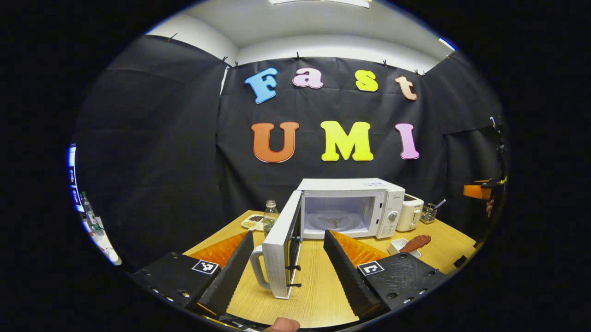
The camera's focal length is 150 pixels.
Tell which is farther away: point (240, 216) or point (409, 128).
Answer: The farther one is point (409, 128).
Need depth of point (214, 190) from the camera. Use m.
Answer: Point (214, 190) sits about 0.891 m away.
Of the microwave oven at (351, 207) and point (275, 277), is the latter farther from the camera?
Answer: Nope.
Point (227, 216) — depth? Use m.
Answer: About 0.972 m.
Roughly how far is point (409, 128) from the microwave oven at (351, 207) in the actual scene? Use m.
Answer: Looks like 0.832 m.
Which of point (179, 174) and point (345, 138) is the camera farther from?
Answer: Point (345, 138), I'd say.
Measure point (214, 190) to point (275, 277), straight line. Use m.
Answer: About 0.897 m apart.
